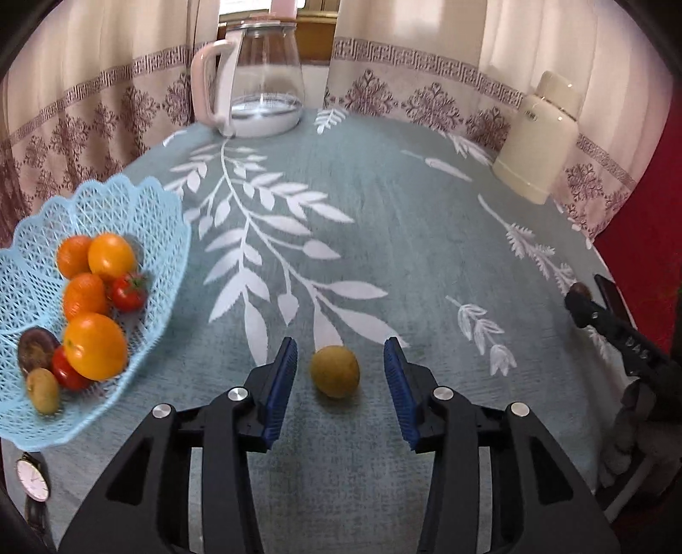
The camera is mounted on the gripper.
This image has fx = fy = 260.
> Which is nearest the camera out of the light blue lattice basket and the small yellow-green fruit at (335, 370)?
the small yellow-green fruit
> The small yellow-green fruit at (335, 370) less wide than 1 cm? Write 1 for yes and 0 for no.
0
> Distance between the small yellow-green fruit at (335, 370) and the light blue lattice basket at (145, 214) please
18.0 cm
